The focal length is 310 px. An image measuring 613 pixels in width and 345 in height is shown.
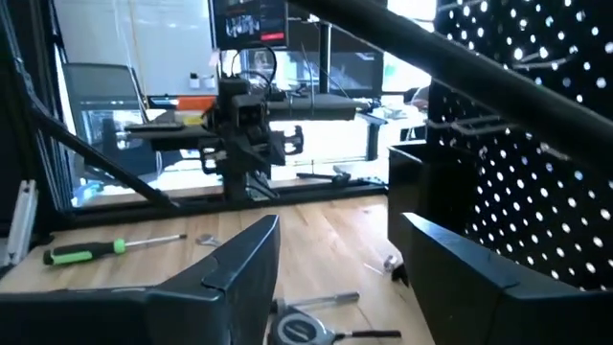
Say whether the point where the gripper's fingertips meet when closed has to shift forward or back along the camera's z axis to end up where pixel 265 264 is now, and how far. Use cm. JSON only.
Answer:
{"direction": "back", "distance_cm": 2.3}

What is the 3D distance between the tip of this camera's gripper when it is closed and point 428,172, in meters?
0.24

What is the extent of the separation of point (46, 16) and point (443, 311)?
2.90 m

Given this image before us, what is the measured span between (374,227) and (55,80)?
2.58 m

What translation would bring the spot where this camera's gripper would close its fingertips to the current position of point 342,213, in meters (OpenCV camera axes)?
(0.056, 0.070, 0.580)

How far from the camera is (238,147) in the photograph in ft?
1.61

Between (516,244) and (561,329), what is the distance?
35.2cm

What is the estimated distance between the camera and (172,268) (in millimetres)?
490

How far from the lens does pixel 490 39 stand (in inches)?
13.12

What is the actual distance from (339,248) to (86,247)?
421mm

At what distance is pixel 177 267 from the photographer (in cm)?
49.3

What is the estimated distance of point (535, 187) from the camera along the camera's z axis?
30.7cm

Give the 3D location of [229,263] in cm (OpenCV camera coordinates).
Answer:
(-1.9, 2.0, 7.0)

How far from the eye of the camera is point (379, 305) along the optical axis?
413 mm

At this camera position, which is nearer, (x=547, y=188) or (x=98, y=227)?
(x=547, y=188)

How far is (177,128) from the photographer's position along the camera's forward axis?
0.97 metres

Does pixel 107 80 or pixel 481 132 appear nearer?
pixel 481 132

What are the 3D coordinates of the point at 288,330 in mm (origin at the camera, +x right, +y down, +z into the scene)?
(-25, 167, 330)

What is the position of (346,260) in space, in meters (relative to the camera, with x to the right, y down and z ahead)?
(0.056, 0.143, 0.513)

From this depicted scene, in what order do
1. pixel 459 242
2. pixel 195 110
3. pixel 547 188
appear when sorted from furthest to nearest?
pixel 195 110 → pixel 547 188 → pixel 459 242

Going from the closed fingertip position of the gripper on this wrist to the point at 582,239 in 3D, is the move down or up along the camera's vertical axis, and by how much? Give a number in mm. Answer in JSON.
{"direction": "down", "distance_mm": 40}

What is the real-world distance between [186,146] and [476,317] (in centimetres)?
101.4

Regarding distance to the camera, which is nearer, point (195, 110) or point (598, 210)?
point (598, 210)

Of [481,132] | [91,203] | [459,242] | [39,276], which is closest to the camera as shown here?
[459,242]

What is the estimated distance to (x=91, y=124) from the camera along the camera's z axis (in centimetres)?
242.9

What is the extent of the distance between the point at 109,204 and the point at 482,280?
0.79 meters

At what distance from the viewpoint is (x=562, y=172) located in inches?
10.95
